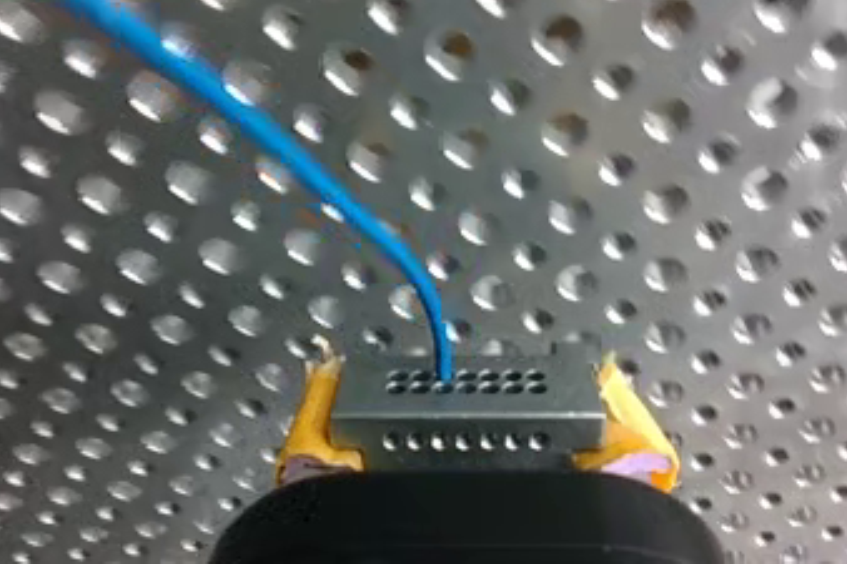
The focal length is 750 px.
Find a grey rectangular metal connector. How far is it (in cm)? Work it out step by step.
Location: (514, 414)
Endpoints: (334, 407), (602, 407)
Apparent span = 602 − 334 = 268 px
True span ≈ 4.1 cm
Distance from the camera = focal length × true span ÷ apparent span = 750 × 4.1 ÷ 268 = 11.5 cm
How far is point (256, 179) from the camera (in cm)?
16.2
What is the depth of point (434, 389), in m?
0.12
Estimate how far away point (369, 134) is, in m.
0.15
